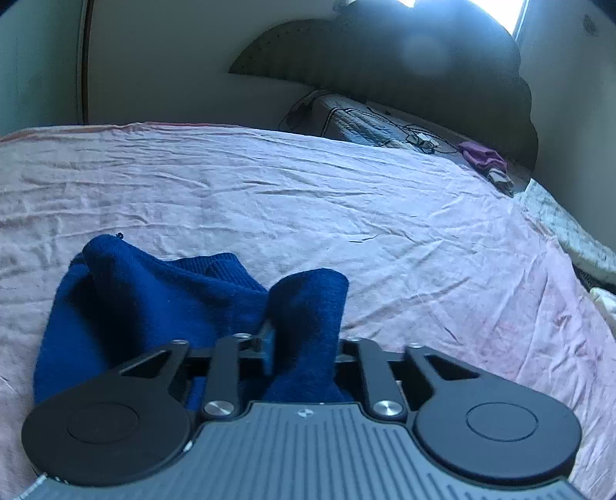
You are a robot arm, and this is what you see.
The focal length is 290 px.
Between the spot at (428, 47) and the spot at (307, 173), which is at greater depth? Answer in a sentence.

Given the spot at (428, 47) and the spot at (307, 173), the farther one from the lens is the spot at (428, 47).

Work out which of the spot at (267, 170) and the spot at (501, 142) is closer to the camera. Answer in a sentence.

Looking at the spot at (267, 170) and the spot at (501, 142), what sits nearer the lens is the spot at (267, 170).

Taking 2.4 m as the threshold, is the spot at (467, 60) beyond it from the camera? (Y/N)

N

